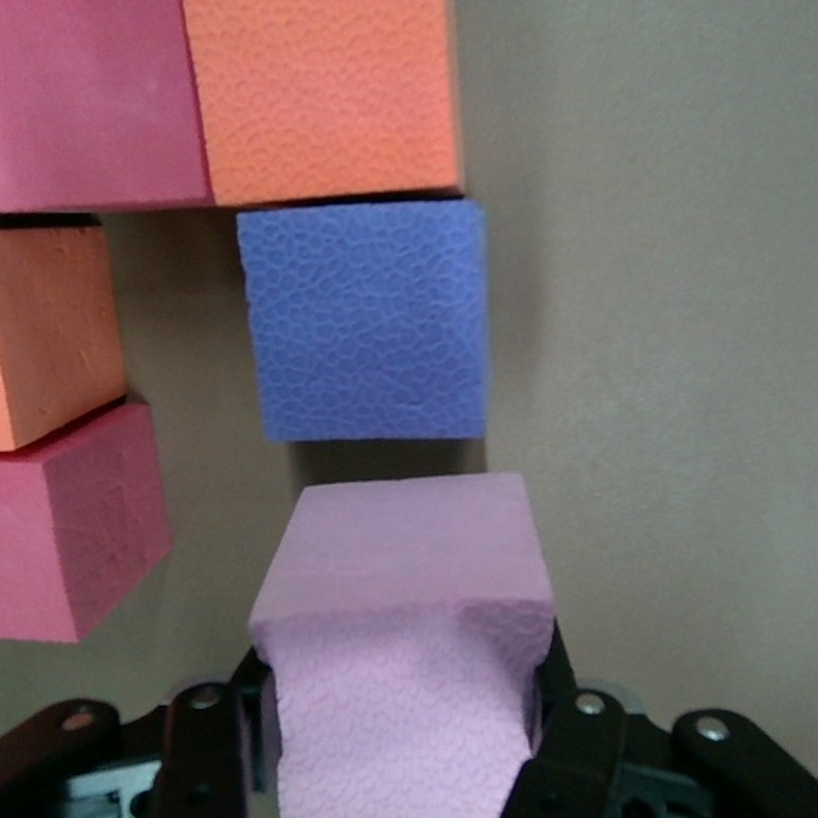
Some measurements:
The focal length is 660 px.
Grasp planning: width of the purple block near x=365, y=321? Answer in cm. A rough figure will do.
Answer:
About 6 centimetres
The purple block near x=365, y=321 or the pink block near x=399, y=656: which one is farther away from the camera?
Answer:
The purple block
